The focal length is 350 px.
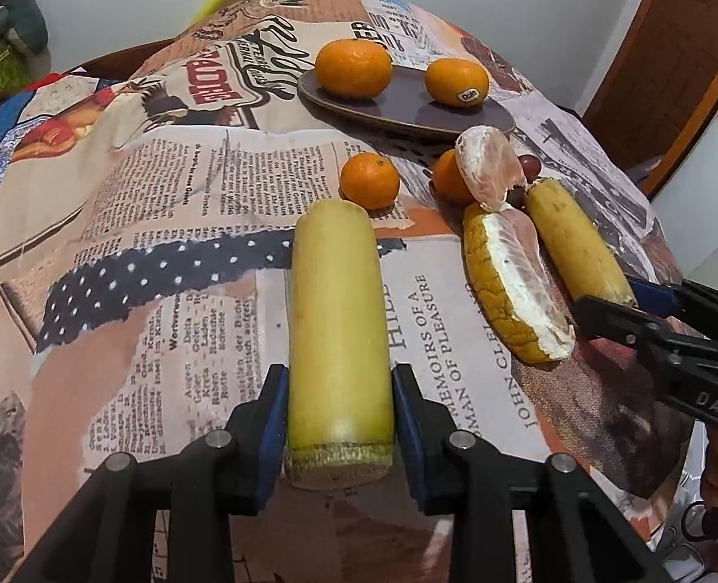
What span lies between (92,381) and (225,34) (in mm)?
546

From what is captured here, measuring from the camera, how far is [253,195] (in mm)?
176

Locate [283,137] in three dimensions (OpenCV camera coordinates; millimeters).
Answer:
(-51, -105, 214)

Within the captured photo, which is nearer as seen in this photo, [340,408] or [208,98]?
[340,408]

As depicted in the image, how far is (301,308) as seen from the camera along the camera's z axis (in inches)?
4.78

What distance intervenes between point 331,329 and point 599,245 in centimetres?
16.5

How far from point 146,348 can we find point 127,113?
0.213 meters

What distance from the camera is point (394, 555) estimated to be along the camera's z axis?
3.64 inches

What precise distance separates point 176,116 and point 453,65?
0.803ft

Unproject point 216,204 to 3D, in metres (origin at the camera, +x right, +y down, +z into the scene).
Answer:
(-0.073, -0.045, 0.162)

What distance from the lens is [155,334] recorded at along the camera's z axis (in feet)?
0.398

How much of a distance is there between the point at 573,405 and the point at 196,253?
19.0 centimetres

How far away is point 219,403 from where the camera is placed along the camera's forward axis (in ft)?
0.374

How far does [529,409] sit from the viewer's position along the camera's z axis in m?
0.132

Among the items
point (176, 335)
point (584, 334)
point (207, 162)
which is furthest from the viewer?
point (207, 162)

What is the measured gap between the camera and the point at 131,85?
0.780 feet

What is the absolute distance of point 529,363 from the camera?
0.478 feet

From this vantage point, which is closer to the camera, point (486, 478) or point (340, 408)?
point (486, 478)

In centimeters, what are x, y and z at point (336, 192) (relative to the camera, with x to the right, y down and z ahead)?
(-1.3, -5.7, 19.2)

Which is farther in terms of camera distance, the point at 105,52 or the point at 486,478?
the point at 105,52

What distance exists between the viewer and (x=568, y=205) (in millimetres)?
188

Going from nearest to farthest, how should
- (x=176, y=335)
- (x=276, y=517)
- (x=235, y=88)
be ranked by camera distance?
(x=276, y=517) → (x=176, y=335) → (x=235, y=88)

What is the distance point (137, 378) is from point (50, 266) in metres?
0.111
